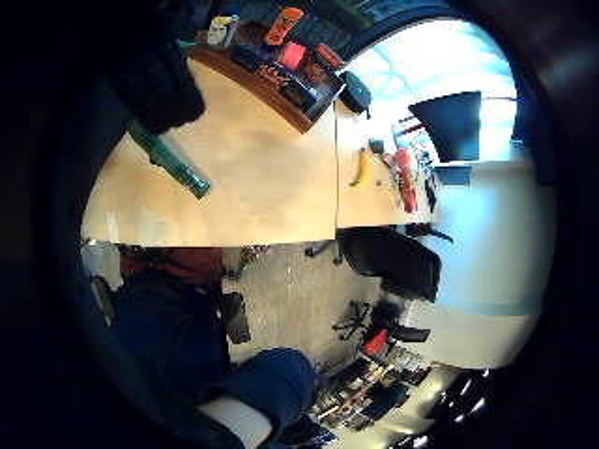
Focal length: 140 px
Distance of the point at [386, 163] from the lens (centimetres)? 49.2
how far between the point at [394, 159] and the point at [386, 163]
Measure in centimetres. 5.5
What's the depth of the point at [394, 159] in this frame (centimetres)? 50.6
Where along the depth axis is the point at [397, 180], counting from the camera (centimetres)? 51.0
